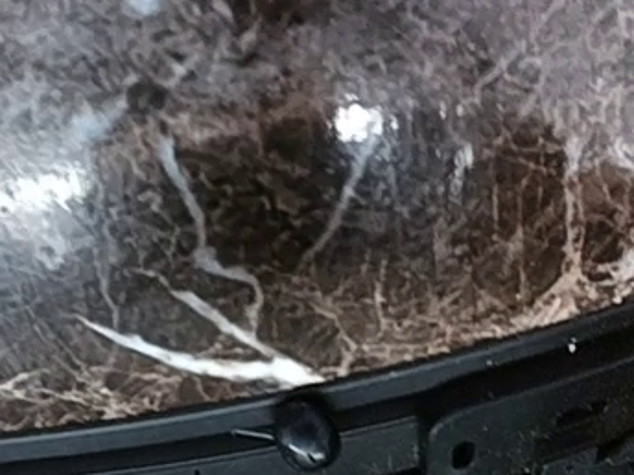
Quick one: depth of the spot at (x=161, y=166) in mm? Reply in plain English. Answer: It's 120mm away.
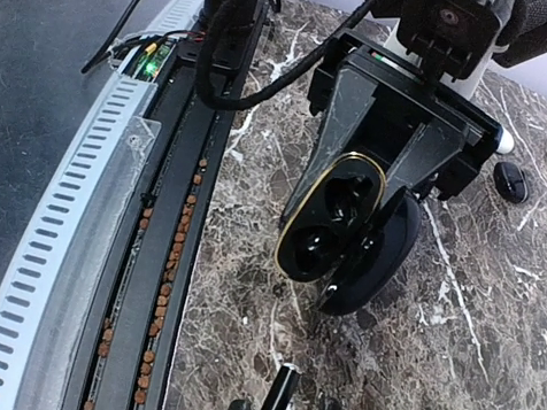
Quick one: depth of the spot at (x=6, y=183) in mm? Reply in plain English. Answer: It's 261mm away.
